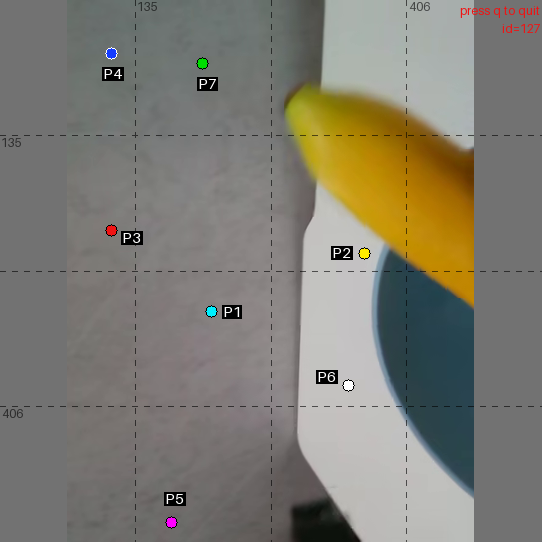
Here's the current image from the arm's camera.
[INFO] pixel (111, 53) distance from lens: 458 millimeters
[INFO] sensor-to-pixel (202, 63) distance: 498 millimeters
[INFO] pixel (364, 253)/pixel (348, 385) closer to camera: Pixel (364, 253)
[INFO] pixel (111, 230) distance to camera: 540 millimeters
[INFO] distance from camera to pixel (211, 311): 654 millimeters
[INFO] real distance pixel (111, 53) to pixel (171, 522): 699 millimeters
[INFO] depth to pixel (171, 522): 824 millimeters
